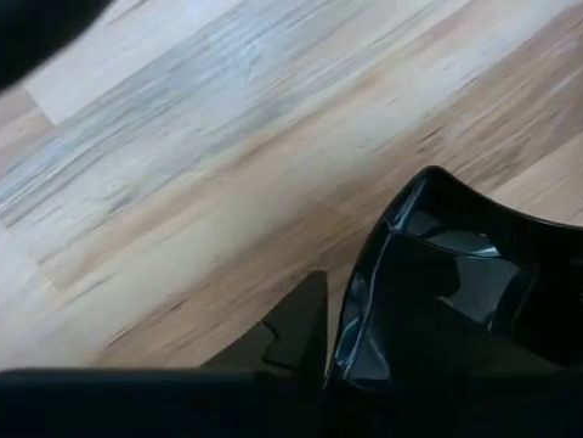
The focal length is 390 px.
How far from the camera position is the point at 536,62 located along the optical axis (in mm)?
118

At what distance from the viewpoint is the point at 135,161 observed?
11.8 centimetres

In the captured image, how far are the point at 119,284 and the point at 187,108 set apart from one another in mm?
57

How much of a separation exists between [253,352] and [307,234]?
0.06m

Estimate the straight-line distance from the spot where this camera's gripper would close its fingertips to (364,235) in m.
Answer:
0.02

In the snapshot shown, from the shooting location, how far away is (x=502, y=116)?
0.394 ft

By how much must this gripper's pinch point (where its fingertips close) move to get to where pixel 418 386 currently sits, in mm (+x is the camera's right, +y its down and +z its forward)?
(7, 12, -34)

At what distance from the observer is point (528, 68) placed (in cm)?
11.8

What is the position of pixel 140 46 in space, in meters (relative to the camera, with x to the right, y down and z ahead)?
(-0.042, -0.048, 0.114)

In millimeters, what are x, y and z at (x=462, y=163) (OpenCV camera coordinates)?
(55, -18, 122)

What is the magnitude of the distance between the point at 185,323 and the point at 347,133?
78 mm

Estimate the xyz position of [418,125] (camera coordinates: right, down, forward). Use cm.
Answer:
(3.9, -2.9, 12.0)

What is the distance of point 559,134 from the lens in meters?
0.12

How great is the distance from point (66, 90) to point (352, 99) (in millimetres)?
82

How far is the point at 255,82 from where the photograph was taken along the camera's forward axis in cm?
11.6

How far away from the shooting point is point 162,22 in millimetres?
113

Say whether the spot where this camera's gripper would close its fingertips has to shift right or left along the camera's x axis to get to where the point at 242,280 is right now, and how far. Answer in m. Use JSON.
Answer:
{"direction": "left", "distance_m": 0.033}

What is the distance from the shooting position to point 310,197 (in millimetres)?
122

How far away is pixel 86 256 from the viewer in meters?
0.12

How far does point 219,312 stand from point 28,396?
0.09 metres

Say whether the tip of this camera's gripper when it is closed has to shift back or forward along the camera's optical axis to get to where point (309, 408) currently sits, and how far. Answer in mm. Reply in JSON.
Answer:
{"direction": "back", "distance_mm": 41}

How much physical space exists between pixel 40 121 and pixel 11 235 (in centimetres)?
3.4
